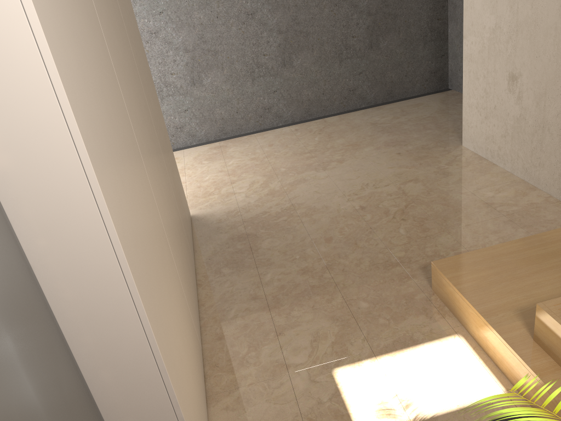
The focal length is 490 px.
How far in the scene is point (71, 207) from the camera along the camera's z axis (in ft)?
3.83

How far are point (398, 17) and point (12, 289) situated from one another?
17.1ft

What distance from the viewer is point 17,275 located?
1.07m

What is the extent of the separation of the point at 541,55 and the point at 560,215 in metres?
0.99

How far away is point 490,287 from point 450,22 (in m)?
4.11

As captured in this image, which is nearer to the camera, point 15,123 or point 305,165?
point 15,123

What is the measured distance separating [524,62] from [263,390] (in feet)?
8.61

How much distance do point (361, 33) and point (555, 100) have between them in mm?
2773

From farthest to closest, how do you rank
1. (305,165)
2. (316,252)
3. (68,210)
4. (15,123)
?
1. (305,165)
2. (316,252)
3. (68,210)
4. (15,123)

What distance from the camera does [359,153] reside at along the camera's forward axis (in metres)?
4.41

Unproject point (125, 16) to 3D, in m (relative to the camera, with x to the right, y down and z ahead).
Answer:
(-0.83, -1.04, 2.61)

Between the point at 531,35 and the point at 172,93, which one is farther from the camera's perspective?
the point at 172,93

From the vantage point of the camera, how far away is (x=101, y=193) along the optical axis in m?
1.17

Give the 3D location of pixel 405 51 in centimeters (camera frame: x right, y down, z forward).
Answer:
(141, -180, 549)

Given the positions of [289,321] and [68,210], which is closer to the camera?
[68,210]

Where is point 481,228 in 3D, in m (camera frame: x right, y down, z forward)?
(1.24, 0.11, 3.00)

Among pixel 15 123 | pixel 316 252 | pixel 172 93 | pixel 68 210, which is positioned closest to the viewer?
pixel 15 123

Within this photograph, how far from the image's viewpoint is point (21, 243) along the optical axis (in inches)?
46.4

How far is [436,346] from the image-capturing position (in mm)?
2207

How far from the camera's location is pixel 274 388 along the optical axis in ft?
7.03

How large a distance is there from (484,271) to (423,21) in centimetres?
392

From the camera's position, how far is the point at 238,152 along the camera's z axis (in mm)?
4973

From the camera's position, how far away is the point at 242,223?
3578mm
